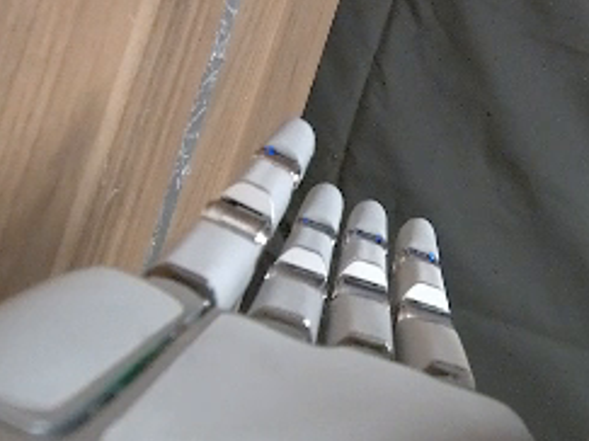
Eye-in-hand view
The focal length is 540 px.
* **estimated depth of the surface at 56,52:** 19.0 cm
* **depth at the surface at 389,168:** 55.1 cm
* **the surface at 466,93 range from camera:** 54.1 cm
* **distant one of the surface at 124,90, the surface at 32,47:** The surface at 124,90
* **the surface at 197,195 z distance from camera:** 34.7 cm
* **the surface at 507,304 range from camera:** 53.1 cm
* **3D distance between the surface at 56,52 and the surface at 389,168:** 39.8 cm
